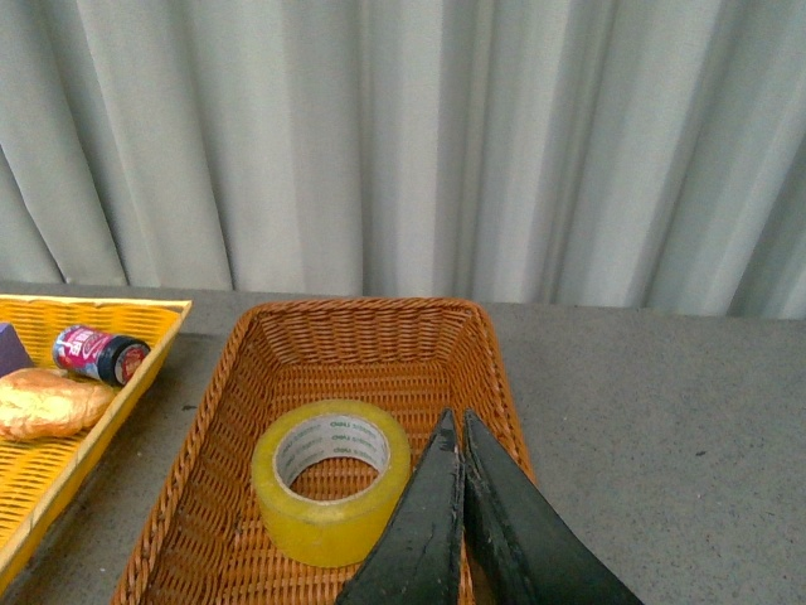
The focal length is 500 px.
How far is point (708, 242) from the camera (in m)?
0.610
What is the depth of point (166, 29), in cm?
49.2
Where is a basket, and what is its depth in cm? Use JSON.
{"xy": [416, 358], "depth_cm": 52.5}
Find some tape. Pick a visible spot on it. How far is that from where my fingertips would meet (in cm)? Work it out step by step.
Where the fingertips would meet: at (443, 421), depth ≈ 10.0 cm
Tape: at (331, 532), depth ≈ 31.1 cm
Ahead = object depth − fingertip depth = 31.1 − 10.0 = 21.1 cm
Right of the fingertips ≈ -5.3 cm
Down from the fingertips ≈ 11.7 cm
Straight-line distance = √(ahead² + right² + down²) = √(21.1² + (-5.3)² + 11.7²) = 24.7 cm
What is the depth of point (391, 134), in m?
0.560
